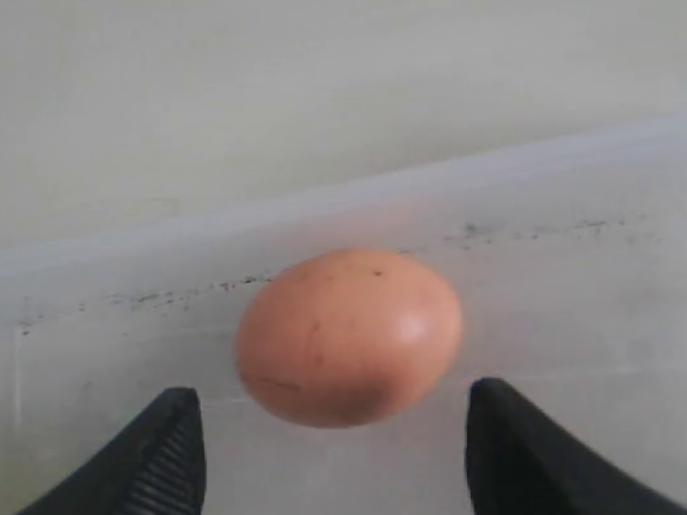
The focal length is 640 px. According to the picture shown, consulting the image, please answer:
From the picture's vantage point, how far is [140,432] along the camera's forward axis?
0.095 meters

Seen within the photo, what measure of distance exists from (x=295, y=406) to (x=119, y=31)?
167 millimetres

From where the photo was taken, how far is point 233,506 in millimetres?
199

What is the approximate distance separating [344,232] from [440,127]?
4.4cm

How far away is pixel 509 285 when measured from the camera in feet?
0.609

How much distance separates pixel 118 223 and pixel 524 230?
13.8 centimetres

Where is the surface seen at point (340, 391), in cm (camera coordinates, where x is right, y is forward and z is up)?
(-0.1, 14.2, -3.0)

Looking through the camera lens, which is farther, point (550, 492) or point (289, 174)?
point (289, 174)

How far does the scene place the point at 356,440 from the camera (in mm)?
192

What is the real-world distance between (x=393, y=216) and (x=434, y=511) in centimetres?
8.6

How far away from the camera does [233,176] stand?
216 mm

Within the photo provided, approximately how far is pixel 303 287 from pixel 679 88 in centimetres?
12.0

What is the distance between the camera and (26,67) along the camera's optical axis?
249mm

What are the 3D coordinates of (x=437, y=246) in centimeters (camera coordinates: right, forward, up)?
(2.8, 19.3, 0.3)

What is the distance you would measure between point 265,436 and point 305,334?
70 mm

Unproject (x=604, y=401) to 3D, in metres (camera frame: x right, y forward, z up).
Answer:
(0.070, 0.175, -0.039)

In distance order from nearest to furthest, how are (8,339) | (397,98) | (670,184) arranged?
1. (670,184)
2. (397,98)
3. (8,339)

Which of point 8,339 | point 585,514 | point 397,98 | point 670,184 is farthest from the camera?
point 8,339

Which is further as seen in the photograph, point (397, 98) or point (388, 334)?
point (397, 98)

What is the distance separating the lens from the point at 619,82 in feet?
0.611

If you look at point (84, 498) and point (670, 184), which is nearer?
point (84, 498)

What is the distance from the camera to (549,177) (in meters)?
0.187

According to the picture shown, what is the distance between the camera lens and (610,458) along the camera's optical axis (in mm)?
172
